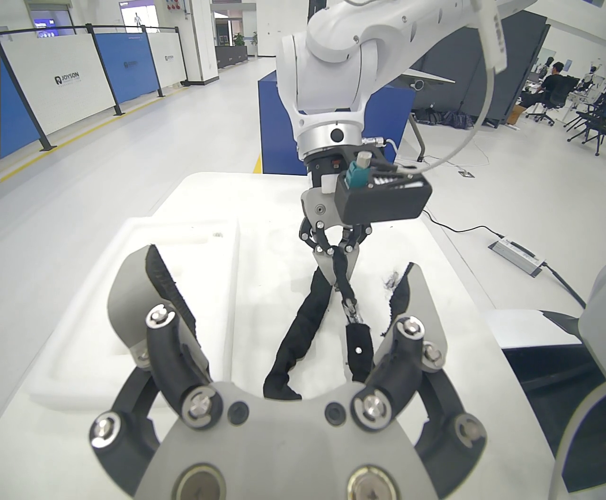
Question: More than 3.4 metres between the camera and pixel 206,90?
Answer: Yes.

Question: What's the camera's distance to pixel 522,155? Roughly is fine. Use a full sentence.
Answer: In this image, the depth of pixel 522,155 is roughly 2.7 metres.

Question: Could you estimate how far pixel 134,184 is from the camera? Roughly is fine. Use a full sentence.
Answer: The range from the camera to pixel 134,184 is 1.8 metres.

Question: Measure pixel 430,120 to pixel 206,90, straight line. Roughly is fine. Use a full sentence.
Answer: The distance from pixel 430,120 to pixel 206,90 is 4.4 metres.

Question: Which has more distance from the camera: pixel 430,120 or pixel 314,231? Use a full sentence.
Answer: Of pixel 314,231 and pixel 430,120, the camera is farther from pixel 430,120.

